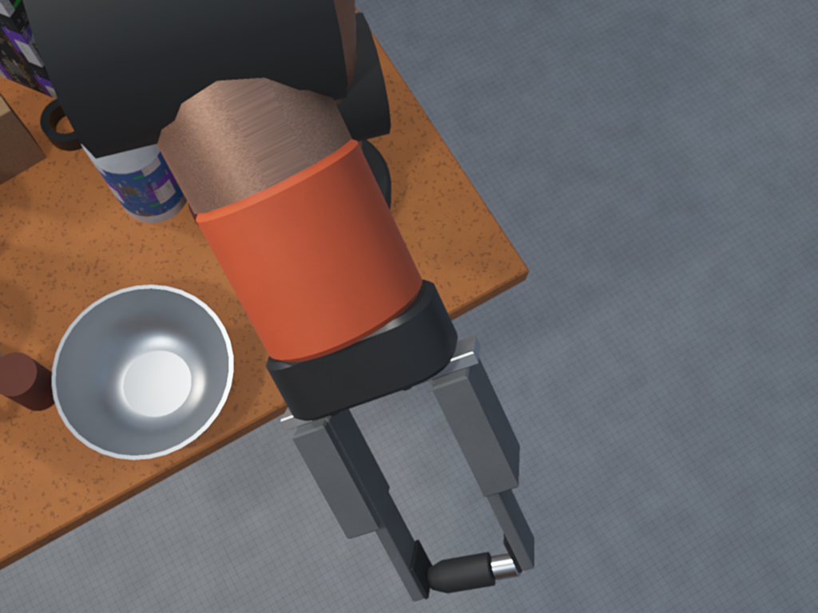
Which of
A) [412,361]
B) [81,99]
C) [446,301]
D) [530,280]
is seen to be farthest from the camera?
[530,280]

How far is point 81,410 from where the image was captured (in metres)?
0.774

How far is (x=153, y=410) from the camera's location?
31.46 inches

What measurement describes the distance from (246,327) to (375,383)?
47.5 cm

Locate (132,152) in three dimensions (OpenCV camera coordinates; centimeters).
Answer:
(-22.5, -12.5, 74.3)

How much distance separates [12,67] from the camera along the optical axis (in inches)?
34.26

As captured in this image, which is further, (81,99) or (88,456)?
(88,456)

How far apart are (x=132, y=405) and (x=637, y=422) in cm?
117.9

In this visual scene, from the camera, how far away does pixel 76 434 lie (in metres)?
0.743

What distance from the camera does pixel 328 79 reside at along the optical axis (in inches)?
13.31

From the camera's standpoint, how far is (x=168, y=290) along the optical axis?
78.4cm

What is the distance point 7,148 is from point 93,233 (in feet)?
0.348

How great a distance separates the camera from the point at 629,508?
5.581 ft

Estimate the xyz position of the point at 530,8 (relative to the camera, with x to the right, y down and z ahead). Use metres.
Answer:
(0.271, -0.669, 2.046)

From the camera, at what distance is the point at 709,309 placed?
1.828 meters

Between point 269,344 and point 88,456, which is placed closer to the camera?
point 269,344

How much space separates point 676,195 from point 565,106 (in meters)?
0.304

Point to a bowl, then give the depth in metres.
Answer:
(142, 372), 0.810 metres
